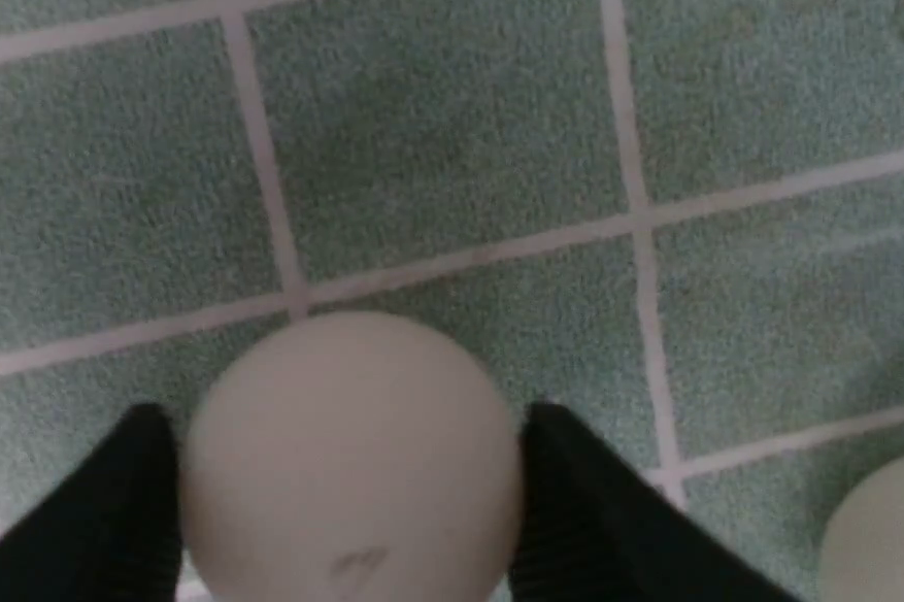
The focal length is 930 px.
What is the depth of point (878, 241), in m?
0.132
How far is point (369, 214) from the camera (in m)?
0.125
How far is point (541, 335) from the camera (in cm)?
13.1
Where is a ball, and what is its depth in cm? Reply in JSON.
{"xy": [353, 495], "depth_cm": 9.2}
